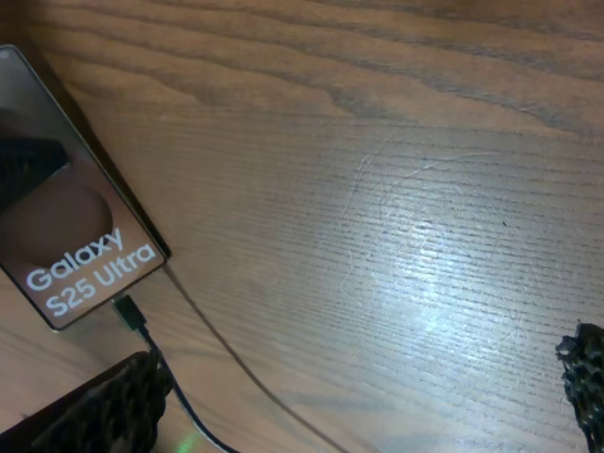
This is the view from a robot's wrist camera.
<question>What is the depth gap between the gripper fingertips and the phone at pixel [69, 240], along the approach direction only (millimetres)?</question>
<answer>Approx. 158 millimetres.</answer>
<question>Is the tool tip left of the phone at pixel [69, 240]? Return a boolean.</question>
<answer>false</answer>
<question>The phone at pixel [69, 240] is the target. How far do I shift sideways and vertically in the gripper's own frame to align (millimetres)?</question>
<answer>Left: 180 millimetres, down: 46 millimetres.</answer>
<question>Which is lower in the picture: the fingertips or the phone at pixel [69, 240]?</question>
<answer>The fingertips.</answer>
